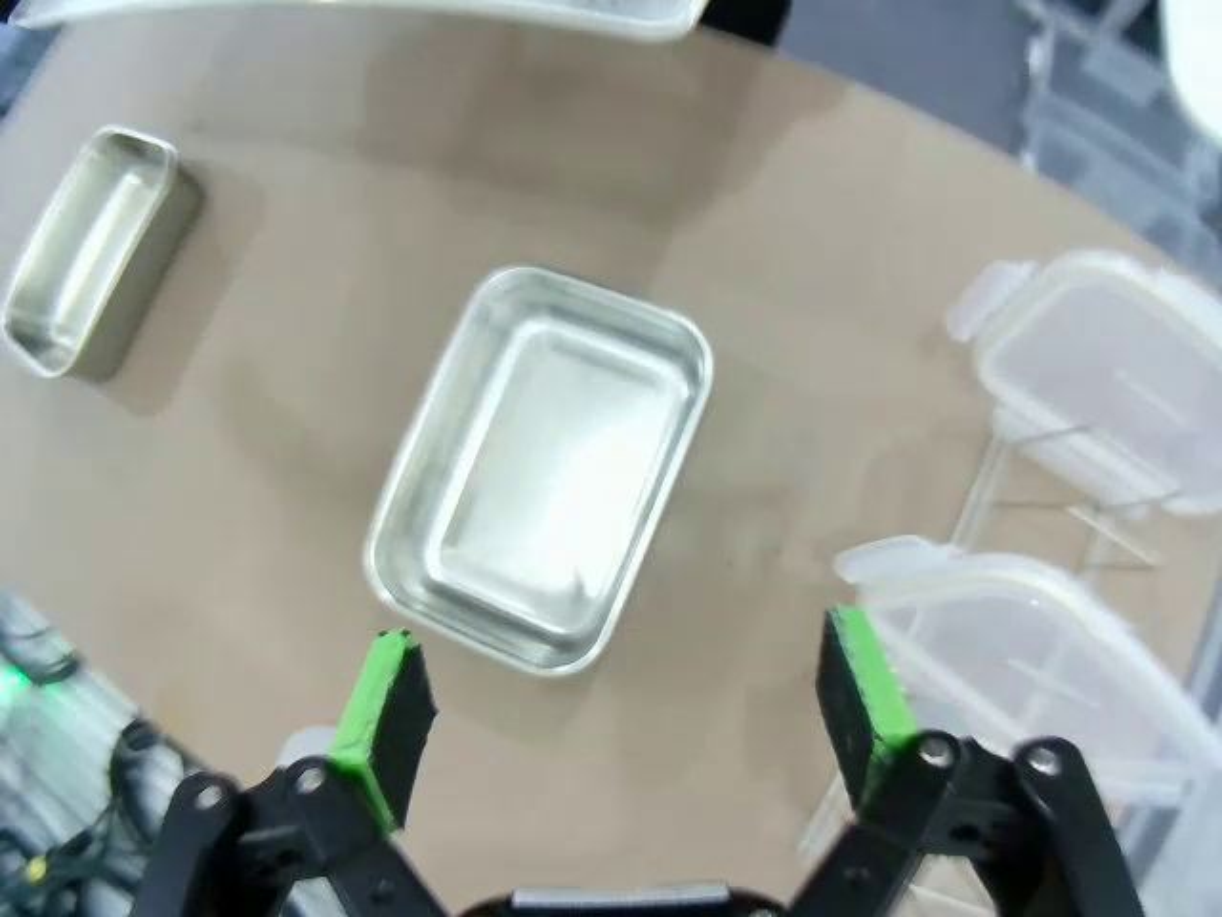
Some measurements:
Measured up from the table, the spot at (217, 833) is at 30.2 centimeters.
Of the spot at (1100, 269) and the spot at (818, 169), the spot at (1100, 269) is higher.
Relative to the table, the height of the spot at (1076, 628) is 16.1 centimeters.
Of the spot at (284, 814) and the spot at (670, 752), the spot at (670, 752) is lower.
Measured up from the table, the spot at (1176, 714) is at 15.9 centimeters.
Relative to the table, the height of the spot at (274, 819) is 29.2 centimeters.
